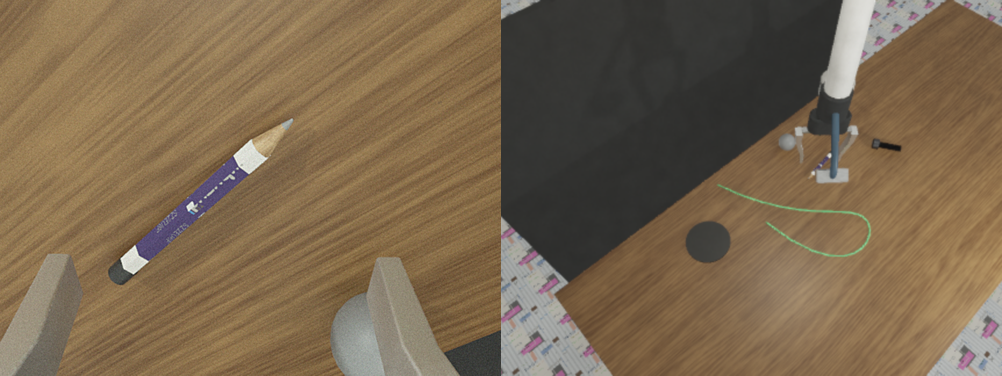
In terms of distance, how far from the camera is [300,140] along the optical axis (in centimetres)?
15.8

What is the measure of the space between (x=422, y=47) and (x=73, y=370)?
218 millimetres

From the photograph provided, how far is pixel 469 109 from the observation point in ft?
0.501

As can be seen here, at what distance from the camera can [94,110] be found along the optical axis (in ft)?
0.487

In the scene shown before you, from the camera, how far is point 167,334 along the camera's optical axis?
0.730 feet

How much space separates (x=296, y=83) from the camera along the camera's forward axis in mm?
145

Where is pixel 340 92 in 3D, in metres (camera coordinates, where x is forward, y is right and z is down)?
(0.147, 0.028, -0.030)

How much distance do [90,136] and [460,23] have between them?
0.117 meters

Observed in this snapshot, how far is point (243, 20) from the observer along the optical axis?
133mm

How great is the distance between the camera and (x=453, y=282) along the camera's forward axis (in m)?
0.205

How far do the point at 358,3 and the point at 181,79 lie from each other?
55mm

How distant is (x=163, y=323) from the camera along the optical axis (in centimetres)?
21.8

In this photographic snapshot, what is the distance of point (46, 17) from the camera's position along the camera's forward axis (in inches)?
5.12

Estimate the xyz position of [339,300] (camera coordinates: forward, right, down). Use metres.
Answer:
(0.210, 0.039, 0.049)

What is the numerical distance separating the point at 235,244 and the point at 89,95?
3.11 inches

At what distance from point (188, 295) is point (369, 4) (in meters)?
0.135

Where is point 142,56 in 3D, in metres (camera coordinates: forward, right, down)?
(0.138, -0.032, -0.038)

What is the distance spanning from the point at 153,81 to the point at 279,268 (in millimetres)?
94
